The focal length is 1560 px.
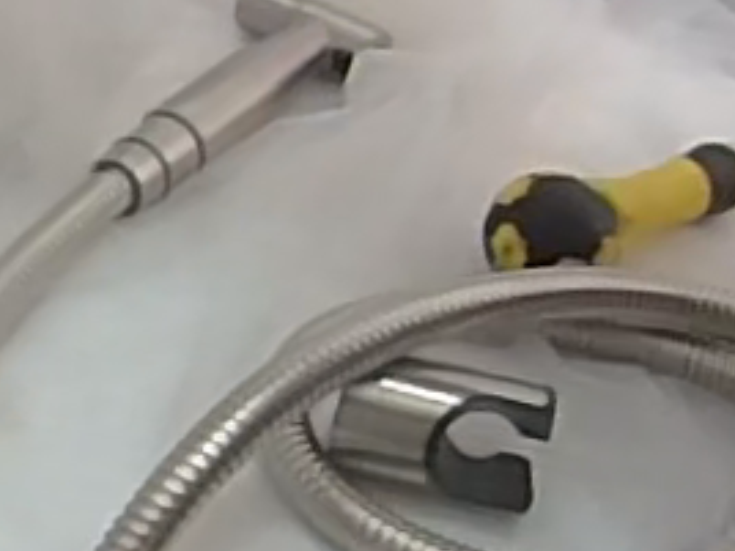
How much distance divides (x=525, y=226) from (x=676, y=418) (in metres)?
0.066

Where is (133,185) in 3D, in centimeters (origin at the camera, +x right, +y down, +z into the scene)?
(-6.7, -2.6, 44.3)

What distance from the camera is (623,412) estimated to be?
0.430m

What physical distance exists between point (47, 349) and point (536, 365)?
0.135 meters

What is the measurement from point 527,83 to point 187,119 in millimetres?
118

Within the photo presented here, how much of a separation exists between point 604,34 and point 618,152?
4.6cm

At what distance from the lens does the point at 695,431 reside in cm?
42.7

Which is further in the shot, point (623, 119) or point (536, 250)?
point (623, 119)

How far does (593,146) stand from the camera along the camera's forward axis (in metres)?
0.524

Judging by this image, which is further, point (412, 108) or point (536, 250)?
point (412, 108)

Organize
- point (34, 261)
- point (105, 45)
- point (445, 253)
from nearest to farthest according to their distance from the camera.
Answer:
point (34, 261) → point (445, 253) → point (105, 45)

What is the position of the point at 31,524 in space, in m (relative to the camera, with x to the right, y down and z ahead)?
(-0.077, 0.058, 0.353)

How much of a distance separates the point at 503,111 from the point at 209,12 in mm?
114

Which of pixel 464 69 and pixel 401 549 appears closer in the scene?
pixel 401 549

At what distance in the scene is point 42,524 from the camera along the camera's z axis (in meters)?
0.354

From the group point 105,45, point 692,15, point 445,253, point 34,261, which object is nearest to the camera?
point 34,261

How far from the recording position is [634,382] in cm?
43.4

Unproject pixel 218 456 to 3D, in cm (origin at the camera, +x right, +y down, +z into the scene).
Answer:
(-3.2, 3.9, 33.0)

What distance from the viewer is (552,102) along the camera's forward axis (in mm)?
522

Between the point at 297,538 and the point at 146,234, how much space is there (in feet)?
0.374

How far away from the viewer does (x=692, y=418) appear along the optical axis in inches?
16.87

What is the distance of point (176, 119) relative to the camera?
46.3 cm

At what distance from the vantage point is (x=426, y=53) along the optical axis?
51.0 cm
